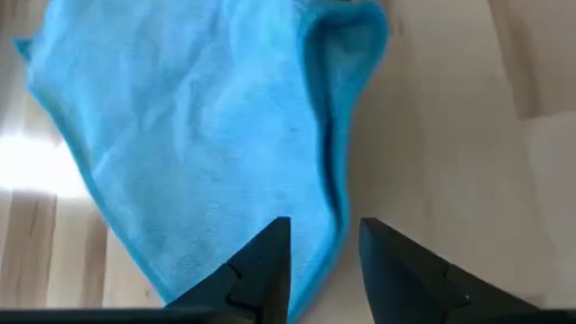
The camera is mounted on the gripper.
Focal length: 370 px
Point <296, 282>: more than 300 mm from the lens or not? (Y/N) N
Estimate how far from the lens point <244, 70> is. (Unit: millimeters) Close to 208 mm.
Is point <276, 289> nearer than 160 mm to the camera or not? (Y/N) Y
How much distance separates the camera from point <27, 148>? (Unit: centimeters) 26.4 cm, roughly.
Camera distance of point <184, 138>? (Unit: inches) Close to 8.3 in.
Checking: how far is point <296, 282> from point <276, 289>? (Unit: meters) Straight line: 0.101 m.
